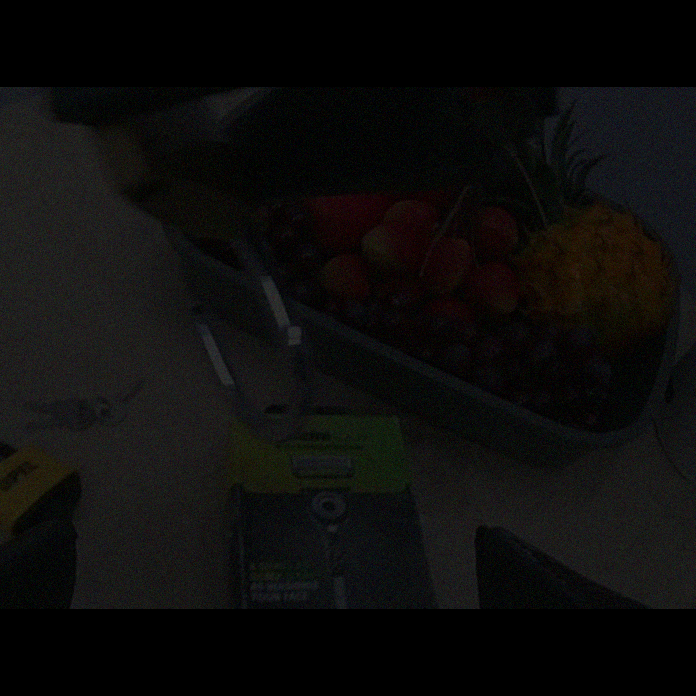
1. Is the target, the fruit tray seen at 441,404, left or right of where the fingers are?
right
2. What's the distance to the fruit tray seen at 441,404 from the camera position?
43.5 centimeters
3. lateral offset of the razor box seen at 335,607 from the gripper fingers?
right by 2.1 centimeters
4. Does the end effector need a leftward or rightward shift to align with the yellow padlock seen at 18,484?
left
